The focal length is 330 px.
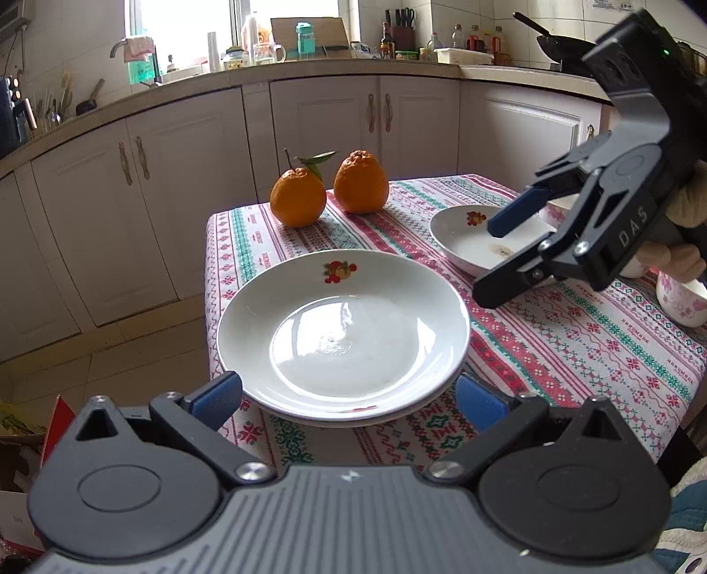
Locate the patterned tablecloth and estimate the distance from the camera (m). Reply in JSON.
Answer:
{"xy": [575, 336], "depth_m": 0.250}

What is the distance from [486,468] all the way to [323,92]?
111.8 centimetres

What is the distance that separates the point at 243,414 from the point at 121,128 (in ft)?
3.217

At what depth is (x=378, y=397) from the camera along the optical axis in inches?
8.05

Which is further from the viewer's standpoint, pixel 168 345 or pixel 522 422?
pixel 168 345

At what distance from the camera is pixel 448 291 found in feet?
0.815

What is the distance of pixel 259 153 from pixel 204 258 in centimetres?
40.7

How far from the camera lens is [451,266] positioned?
0.352 m

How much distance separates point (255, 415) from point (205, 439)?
144mm

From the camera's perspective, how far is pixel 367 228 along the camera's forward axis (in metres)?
0.435

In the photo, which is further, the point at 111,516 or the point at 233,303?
the point at 233,303

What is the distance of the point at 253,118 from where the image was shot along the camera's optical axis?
888 millimetres

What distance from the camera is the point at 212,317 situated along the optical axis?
0.978ft

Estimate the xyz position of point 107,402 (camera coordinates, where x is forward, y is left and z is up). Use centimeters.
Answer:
(7.8, 7.5, -3.3)

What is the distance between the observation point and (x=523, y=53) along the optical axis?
3.660ft

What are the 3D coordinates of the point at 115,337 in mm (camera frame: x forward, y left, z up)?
(1045, 921, -156)

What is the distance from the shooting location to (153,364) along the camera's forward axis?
3.295ft

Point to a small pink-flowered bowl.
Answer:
(681, 300)

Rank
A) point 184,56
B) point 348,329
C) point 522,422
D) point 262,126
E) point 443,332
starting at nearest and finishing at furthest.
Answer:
point 522,422 < point 443,332 < point 348,329 < point 262,126 < point 184,56
